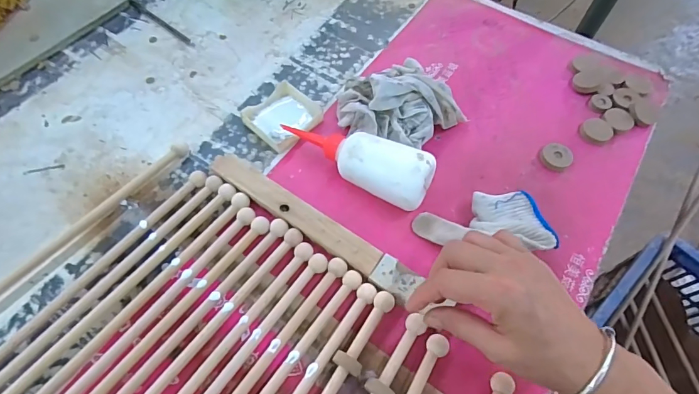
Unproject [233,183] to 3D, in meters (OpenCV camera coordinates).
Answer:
(-0.124, -0.015, 0.441)

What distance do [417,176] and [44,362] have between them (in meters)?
0.37

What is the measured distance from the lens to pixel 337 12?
605mm

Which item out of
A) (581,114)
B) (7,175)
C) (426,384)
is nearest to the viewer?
(426,384)

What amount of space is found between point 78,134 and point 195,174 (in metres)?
0.16

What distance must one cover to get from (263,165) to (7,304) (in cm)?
27.3

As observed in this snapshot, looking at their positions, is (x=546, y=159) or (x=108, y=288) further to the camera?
(x=546, y=159)

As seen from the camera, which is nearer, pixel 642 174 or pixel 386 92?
pixel 386 92

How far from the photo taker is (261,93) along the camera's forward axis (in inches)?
20.74

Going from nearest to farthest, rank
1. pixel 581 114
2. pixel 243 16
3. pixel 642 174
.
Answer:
pixel 581 114 < pixel 243 16 < pixel 642 174

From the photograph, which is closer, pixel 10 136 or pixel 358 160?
pixel 358 160

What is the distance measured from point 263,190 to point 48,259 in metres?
0.22

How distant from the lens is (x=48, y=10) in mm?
583

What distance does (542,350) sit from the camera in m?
0.27

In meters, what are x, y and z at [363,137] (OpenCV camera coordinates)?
(0.015, -0.062, 0.430)

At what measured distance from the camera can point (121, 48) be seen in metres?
0.56

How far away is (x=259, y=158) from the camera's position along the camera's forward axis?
479mm

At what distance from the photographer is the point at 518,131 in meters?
0.50

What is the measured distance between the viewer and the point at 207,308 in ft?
1.27

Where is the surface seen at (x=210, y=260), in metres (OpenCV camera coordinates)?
(-0.138, 0.063, 0.412)

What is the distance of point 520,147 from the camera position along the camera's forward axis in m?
0.49

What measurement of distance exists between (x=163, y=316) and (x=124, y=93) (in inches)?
11.85

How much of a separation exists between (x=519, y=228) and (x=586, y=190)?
0.13m
